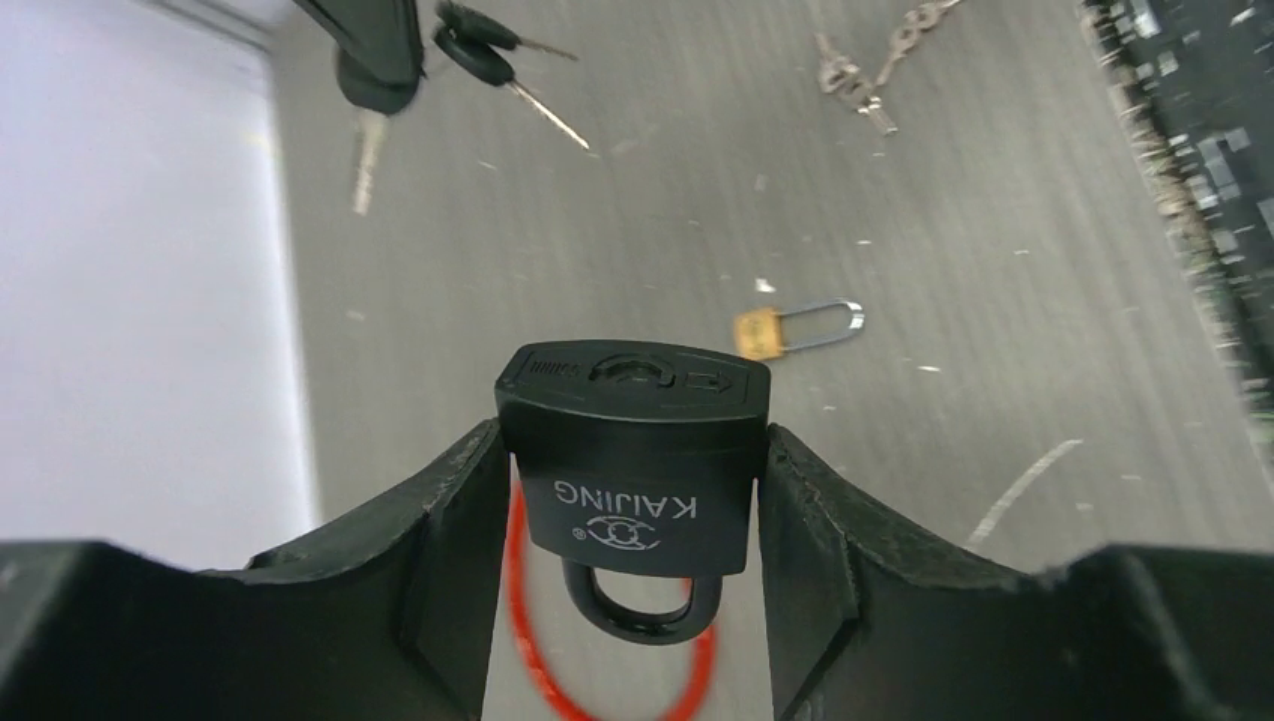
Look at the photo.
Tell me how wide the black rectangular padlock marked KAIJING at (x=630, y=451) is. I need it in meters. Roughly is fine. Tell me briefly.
The black rectangular padlock marked KAIJING at (x=630, y=451) has a width of 0.05 m.
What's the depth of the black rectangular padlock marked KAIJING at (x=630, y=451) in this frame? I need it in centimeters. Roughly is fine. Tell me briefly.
The black rectangular padlock marked KAIJING at (x=630, y=451) appears at a camera distance of 13 cm.
